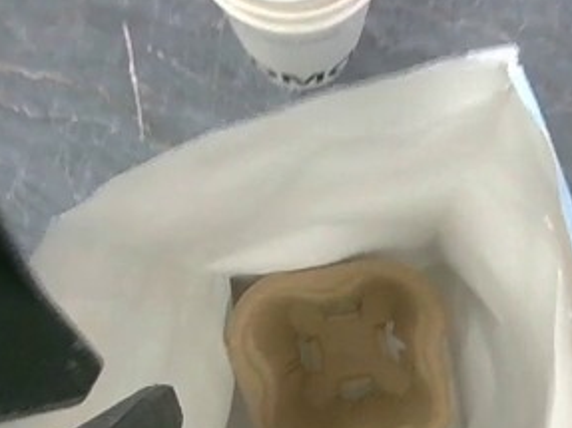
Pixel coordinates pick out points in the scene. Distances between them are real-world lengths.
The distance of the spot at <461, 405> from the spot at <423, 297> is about 0.067 m.
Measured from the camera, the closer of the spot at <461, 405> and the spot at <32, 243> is the spot at <461, 405>.
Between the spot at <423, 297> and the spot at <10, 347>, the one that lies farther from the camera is the spot at <423, 297>.
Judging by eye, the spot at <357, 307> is 0.397 m from the camera.
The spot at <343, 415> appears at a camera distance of 0.395 m.
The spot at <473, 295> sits 0.358 m from the camera.
